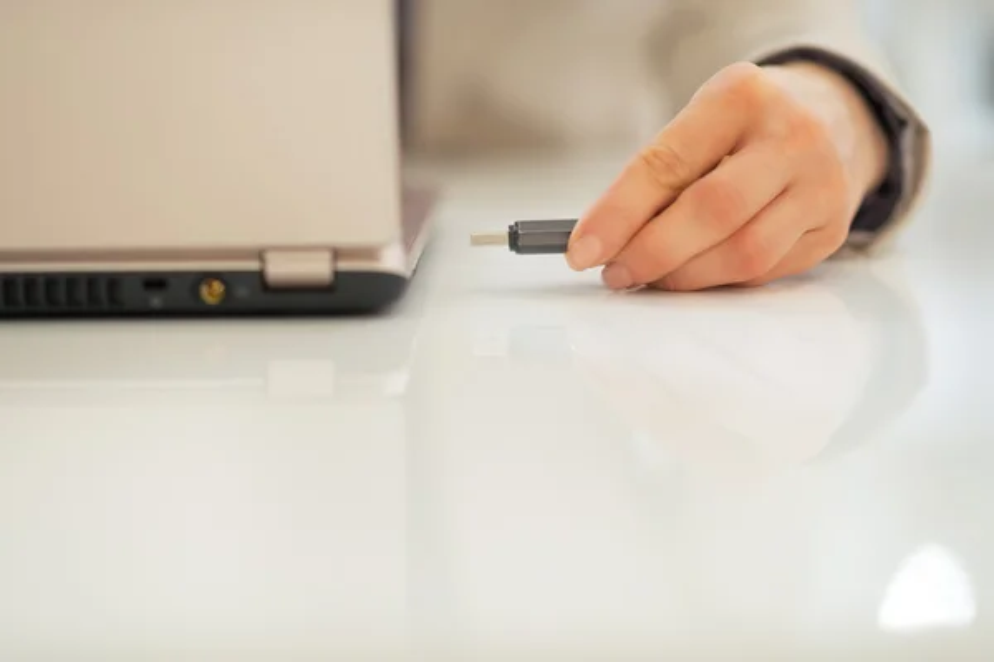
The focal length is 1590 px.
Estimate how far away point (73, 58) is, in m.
0.493
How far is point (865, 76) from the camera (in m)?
0.623
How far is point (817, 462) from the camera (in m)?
0.410
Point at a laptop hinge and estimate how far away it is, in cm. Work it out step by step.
Location: (299, 268)
Opposite edges: (262, 268), (333, 268)
Size in pixels = 333 - 262 = 71 px
Actual size ≈ 2.3 cm
Distance from the camera = focal length * actual size / size in pixels = 1590 * 2.3 / 71 = 51.5 cm
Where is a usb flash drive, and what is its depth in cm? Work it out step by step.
Location: (530, 237)
Opposite edges: (469, 240), (572, 232)
Size in pixels = sqrt((572 - 469)^2 + (240 - 232)^2) = 103 px
Actual size ≈ 3.7 cm
Distance from the camera = focal length * actual size / size in pixels = 1590 * 3.7 / 103 = 57.1 cm
